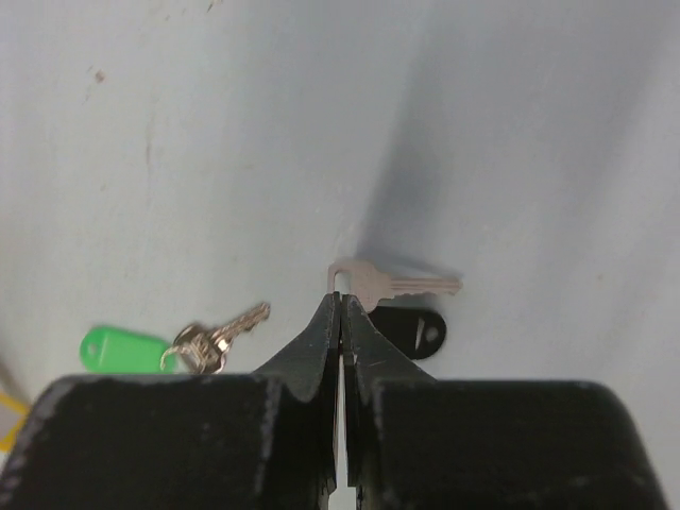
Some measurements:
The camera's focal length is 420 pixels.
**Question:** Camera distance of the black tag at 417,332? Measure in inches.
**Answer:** 6.9

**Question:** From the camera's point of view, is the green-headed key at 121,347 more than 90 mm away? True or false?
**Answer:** True.

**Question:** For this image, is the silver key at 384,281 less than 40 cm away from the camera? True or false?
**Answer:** True.

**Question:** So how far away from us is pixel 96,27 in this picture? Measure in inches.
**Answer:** 6.8

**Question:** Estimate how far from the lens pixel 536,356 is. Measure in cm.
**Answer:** 17.1

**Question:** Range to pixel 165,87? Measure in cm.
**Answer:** 17.4

